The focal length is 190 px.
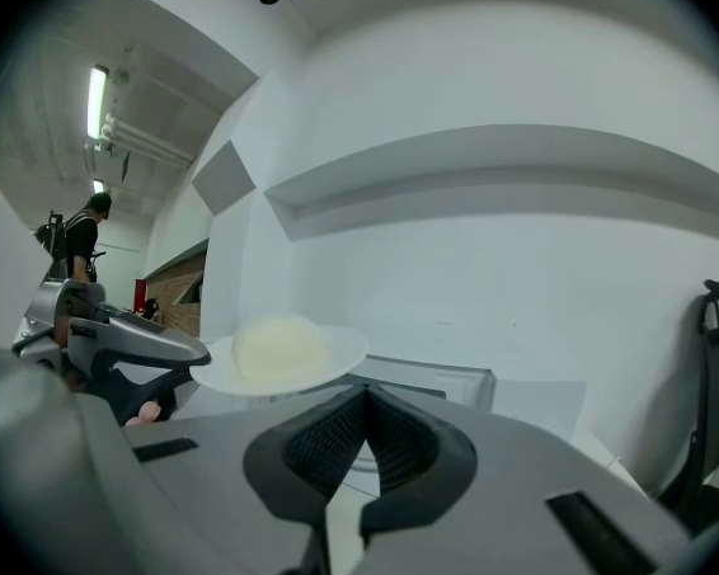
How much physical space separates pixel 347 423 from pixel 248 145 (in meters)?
0.86

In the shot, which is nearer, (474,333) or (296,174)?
(474,333)

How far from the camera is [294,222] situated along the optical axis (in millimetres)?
756

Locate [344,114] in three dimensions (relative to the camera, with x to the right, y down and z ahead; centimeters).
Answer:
(-5.3, -53.5, 47.8)

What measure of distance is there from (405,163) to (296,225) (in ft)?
1.58

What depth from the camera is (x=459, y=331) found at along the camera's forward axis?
434 millimetres

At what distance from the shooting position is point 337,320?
60.7 centimetres

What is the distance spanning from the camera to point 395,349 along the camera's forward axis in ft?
1.66

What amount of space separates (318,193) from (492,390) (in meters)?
0.73

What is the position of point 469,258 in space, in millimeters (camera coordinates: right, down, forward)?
(277, -75, 439)

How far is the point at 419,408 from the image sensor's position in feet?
0.26

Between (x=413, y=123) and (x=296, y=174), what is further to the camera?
(x=296, y=174)

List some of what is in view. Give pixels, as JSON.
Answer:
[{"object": "person", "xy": [89, 237]}, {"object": "plate", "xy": [343, 348]}]

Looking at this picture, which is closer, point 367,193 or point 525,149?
point 525,149

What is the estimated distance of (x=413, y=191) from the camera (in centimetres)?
52.6

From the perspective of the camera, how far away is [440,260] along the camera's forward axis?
47.4cm

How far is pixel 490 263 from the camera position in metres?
0.41

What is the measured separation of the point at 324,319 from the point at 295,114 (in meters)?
0.82
